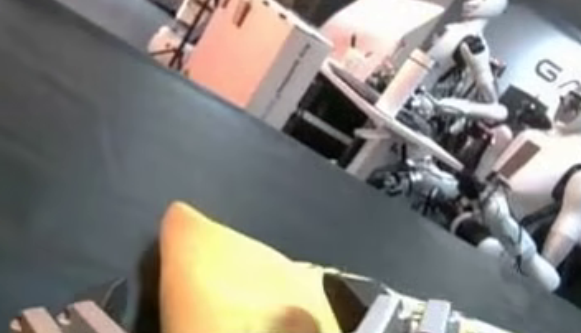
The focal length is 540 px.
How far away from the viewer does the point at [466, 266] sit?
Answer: Estimated at 64.4 centimeters.
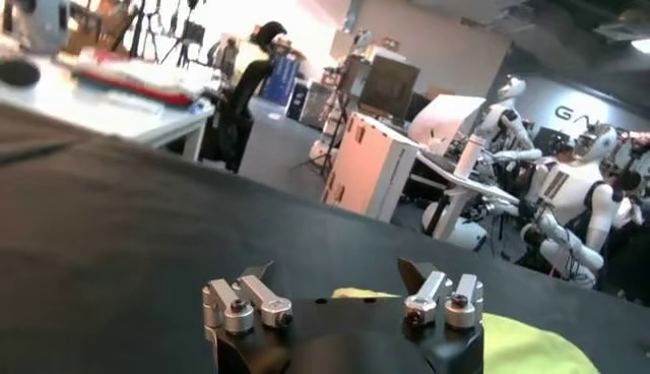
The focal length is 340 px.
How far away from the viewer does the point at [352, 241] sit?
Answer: Estimated at 51.9 centimeters.
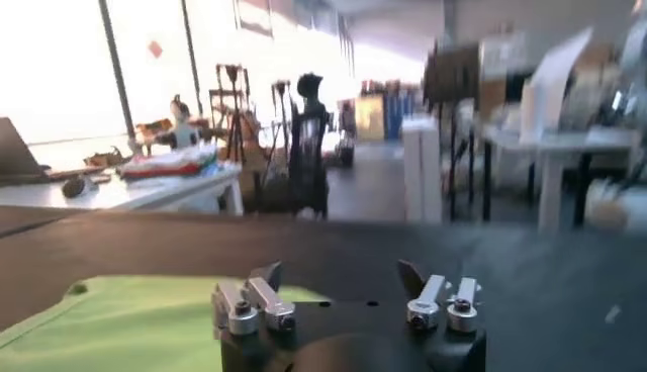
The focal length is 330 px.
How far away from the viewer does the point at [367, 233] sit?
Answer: Estimated at 49.8 centimeters.
